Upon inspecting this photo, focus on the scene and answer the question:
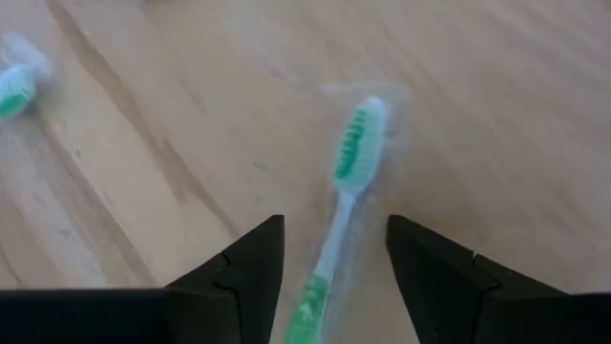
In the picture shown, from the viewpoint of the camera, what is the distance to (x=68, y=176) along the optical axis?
0.442 ft

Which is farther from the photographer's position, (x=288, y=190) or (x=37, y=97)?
(x=37, y=97)

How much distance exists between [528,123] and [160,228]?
0.435 ft

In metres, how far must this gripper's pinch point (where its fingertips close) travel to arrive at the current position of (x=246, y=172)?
0.038

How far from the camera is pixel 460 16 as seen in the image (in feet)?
0.306

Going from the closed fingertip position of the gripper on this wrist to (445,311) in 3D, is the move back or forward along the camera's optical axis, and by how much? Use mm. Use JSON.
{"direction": "back", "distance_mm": 39}

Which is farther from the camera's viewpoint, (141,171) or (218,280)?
(141,171)

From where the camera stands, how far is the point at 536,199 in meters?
0.089

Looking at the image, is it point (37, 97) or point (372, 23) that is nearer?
point (372, 23)

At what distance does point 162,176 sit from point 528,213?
127 millimetres

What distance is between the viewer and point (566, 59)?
0.284 feet

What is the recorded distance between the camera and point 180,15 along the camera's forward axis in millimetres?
119

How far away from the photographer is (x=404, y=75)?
0.321ft

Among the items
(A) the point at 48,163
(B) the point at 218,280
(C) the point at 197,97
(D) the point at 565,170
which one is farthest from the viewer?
(A) the point at 48,163

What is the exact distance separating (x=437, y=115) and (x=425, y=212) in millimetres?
31

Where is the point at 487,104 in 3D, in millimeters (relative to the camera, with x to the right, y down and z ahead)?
(54, -21, 92)

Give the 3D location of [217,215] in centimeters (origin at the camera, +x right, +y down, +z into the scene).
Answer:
(-3.4, 1.6, 11.6)

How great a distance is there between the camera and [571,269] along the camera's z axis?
0.087 meters

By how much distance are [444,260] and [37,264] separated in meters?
0.172

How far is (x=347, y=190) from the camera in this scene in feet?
0.335

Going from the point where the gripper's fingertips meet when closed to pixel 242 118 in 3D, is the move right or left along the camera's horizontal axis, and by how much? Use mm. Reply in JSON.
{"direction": "left", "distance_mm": 34}

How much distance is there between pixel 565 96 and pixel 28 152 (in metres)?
0.210

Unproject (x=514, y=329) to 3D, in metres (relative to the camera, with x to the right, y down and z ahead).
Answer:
(0.034, 0.026, 0.050)

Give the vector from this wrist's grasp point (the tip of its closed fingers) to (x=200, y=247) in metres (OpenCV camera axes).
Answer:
(-0.051, 0.009, 0.009)

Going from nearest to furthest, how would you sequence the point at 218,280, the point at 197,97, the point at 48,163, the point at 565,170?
the point at 218,280 < the point at 565,170 < the point at 197,97 < the point at 48,163

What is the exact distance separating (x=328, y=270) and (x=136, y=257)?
0.263ft

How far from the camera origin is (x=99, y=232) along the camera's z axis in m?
0.131
